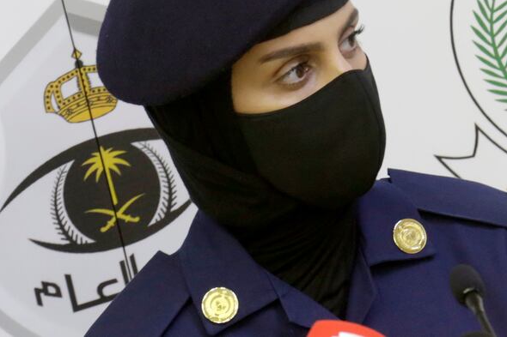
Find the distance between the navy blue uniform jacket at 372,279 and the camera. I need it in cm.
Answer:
The camera is 101.3 centimetres from the navy blue uniform jacket at 372,279.
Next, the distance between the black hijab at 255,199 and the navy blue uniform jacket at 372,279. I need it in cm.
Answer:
About 11.8 centimetres, straight-line.
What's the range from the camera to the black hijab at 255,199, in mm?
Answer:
That's 990 millimetres.
